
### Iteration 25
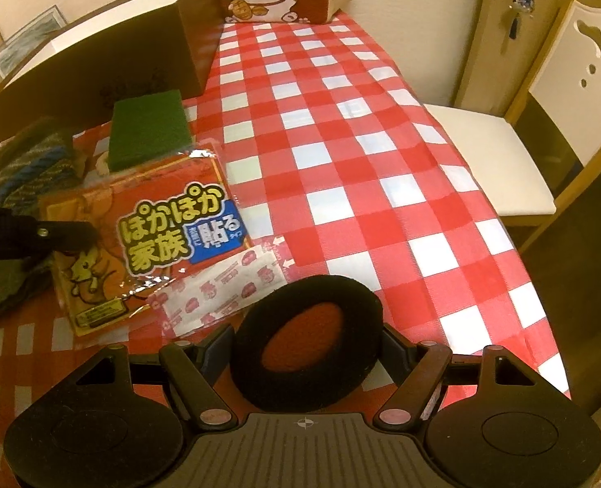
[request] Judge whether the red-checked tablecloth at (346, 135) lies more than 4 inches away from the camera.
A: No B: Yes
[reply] B

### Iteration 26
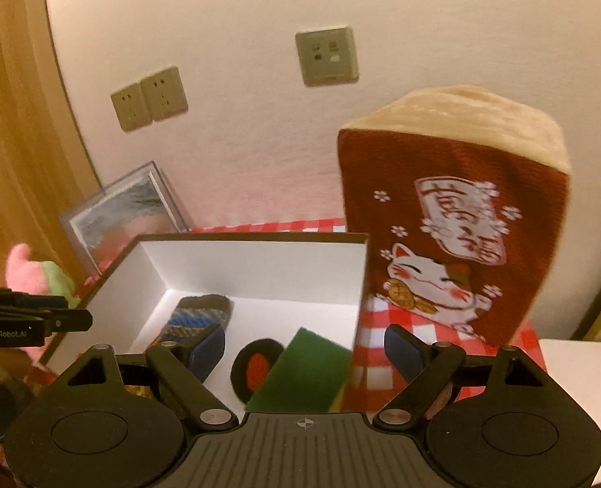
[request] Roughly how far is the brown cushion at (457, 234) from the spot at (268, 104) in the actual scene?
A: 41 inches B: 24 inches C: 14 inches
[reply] C
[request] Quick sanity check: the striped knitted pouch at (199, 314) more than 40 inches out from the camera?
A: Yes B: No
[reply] B
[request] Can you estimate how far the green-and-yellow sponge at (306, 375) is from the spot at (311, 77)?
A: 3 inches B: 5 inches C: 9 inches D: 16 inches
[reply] D
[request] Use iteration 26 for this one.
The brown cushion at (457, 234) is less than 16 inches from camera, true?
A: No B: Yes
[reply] B
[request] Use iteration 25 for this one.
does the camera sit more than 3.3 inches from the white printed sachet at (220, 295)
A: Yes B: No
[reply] A
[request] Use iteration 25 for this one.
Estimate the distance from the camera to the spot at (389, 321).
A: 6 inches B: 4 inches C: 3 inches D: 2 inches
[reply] A
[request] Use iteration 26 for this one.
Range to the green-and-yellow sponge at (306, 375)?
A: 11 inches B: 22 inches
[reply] A
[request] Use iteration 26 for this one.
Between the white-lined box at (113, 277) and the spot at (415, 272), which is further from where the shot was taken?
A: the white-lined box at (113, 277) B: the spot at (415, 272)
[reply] A
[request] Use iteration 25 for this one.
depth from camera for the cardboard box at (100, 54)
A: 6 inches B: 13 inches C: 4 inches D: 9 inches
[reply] D
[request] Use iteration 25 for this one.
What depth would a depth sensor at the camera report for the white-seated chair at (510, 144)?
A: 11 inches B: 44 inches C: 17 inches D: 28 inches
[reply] D
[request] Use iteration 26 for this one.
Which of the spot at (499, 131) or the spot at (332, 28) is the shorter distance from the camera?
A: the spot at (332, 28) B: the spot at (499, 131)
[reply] B
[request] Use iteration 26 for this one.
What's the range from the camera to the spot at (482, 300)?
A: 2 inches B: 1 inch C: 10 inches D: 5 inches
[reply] C
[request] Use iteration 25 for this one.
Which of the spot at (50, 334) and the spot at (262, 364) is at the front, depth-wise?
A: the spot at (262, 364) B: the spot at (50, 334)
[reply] A
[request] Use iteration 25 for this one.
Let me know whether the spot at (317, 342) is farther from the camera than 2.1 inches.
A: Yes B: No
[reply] A
